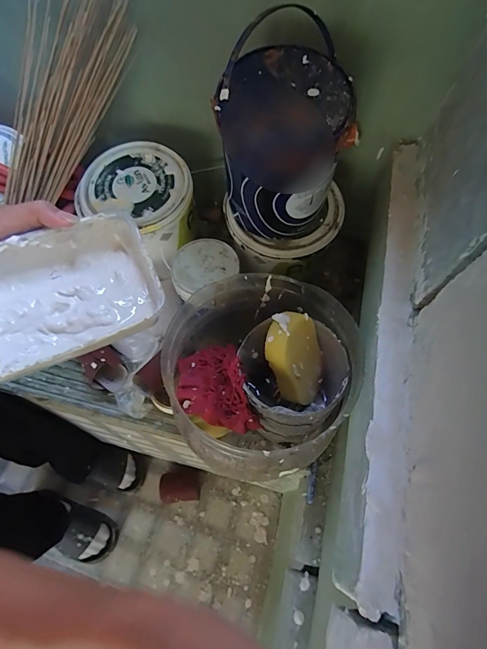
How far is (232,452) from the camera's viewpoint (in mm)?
397

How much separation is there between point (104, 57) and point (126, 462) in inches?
36.43

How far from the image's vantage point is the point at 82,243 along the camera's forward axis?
32.5cm

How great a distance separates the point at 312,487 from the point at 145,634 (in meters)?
0.42

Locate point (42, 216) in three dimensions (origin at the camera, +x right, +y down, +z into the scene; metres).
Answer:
(-0.167, -0.090, 0.296)

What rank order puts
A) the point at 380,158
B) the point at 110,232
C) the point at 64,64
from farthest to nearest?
1. the point at 380,158
2. the point at 64,64
3. the point at 110,232

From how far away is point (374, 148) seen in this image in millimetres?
557

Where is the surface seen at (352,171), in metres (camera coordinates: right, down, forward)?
(0.186, -0.260, 0.604)

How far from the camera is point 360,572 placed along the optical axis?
28.9cm

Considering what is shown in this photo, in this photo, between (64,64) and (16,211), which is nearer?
(16,211)

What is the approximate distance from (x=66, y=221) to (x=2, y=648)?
0.951 ft

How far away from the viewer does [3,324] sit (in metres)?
0.30

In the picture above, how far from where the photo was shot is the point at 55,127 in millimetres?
496

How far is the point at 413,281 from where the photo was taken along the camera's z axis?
0.41 meters

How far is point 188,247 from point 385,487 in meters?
0.42

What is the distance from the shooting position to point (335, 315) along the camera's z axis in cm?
46.2

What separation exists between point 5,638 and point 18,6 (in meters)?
0.69

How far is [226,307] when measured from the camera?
0.52 m

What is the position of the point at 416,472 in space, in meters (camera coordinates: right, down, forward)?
(0.147, 0.126, 0.303)

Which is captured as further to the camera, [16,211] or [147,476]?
[147,476]

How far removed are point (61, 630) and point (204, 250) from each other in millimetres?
458

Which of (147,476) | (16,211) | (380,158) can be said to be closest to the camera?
(16,211)
